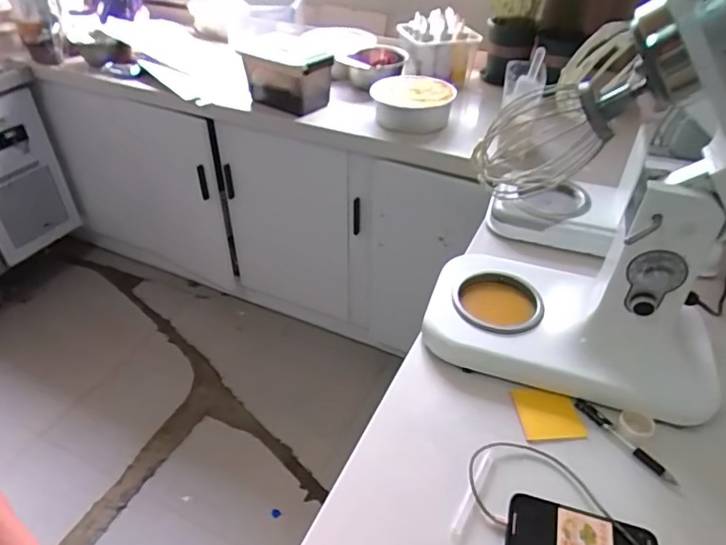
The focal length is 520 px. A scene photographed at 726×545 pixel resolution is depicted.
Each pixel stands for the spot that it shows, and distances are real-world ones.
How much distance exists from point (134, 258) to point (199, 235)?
1.540 feet

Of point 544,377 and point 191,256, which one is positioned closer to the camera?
point 544,377

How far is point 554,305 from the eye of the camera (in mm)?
824

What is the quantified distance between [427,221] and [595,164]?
41.2 cm

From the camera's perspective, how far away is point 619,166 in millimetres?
1140

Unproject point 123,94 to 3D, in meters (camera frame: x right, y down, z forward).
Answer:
(-0.726, -0.539, 1.580)

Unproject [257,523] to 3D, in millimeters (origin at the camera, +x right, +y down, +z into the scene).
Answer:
(-274, 653, 1358)

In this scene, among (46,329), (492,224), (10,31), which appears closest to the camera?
(492,224)

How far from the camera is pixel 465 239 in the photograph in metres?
1.336

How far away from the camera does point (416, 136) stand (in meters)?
1.319

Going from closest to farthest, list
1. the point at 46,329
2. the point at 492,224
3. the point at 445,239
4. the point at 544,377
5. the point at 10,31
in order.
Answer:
the point at 544,377 < the point at 492,224 < the point at 445,239 < the point at 10,31 < the point at 46,329

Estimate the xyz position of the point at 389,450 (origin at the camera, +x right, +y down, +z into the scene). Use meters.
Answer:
(0.032, 0.216, 0.633)

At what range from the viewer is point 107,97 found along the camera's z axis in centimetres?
161.1

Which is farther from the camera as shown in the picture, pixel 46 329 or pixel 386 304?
pixel 46 329

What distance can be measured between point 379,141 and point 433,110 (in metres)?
0.163

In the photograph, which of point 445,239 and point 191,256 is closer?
point 445,239

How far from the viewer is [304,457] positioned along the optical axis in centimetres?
164.0

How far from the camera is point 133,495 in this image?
55.06 inches

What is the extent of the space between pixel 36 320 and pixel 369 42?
1611 mm

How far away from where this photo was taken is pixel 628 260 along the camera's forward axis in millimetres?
640

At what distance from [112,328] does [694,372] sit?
1.865m

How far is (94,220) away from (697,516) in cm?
211.7

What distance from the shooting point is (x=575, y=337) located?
0.691 m
